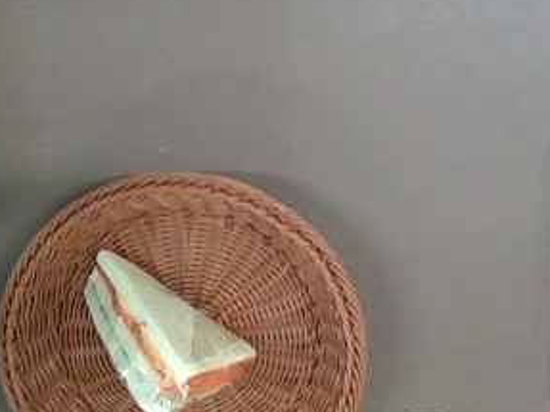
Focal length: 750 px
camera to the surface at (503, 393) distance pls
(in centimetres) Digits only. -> 64.7
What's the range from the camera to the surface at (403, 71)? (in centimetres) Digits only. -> 59.6
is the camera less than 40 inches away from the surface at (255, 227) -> Yes.
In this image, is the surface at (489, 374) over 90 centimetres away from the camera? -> No.
